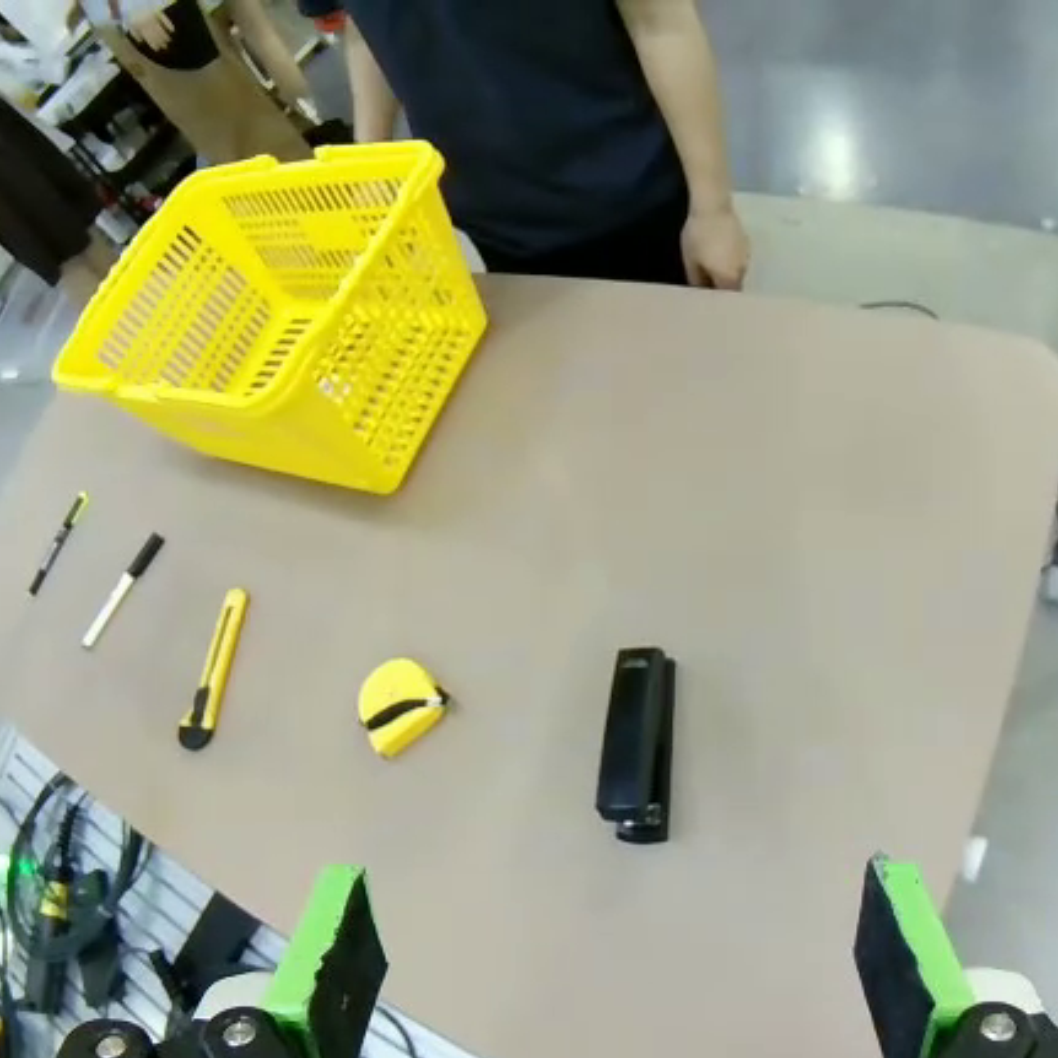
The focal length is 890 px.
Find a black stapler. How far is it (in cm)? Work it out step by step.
Pixel: (639, 730)
Opposite edges: (631, 843), (640, 649)
Span in pixels = sqrt((640 - 631)**2 + (843 - 649)**2) = 194 px
True span ~ 12.0 cm
Distance from the camera = focal length * true span / span in pixels = 890 * 12.0 / 194 = 55.1 cm
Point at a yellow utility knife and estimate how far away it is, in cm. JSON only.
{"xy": [197, 730], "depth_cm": 68.7}
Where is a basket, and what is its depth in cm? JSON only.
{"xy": [241, 320], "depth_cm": 84.1}
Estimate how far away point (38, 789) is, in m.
0.949
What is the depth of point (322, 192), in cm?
69.6
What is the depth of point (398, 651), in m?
0.661
